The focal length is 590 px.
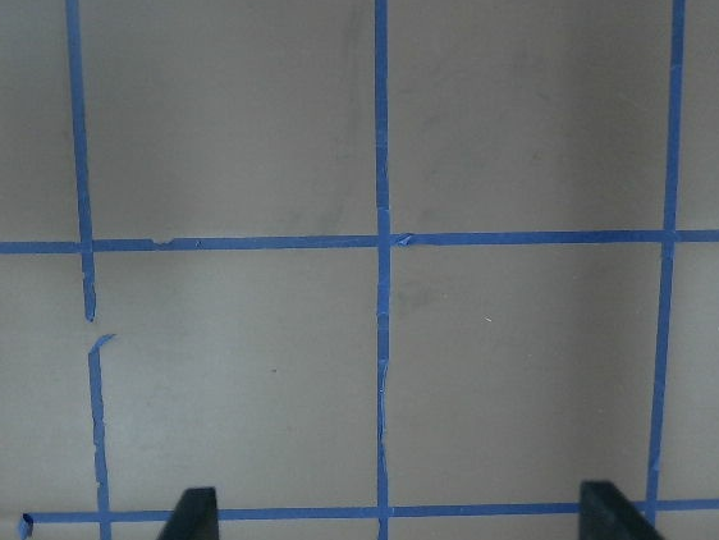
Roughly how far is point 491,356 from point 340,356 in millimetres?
127

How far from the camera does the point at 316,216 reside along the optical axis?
0.48 metres

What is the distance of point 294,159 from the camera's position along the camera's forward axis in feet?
1.57

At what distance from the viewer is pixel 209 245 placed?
1.591ft

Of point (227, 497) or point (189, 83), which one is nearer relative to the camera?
point (189, 83)

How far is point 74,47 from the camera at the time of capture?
1.528ft

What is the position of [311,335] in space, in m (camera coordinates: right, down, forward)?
(-0.040, 0.055, 0.496)

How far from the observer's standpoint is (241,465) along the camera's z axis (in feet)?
1.66

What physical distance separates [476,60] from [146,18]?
0.26 m

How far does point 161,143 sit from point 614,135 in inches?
14.33

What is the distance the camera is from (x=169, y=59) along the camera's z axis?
46.9 centimetres

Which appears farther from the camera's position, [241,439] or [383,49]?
[241,439]

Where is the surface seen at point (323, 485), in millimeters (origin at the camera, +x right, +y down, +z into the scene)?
(-32, 187, 510)

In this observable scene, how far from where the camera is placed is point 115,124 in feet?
1.55

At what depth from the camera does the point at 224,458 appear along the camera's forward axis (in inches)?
19.89

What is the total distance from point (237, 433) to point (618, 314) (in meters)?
0.34

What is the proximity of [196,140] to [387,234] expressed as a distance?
0.17 meters

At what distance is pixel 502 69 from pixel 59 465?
1.623 feet

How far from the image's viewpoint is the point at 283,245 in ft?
1.60

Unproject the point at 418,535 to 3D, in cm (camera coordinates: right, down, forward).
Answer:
(5.2, 23.4, 51.8)
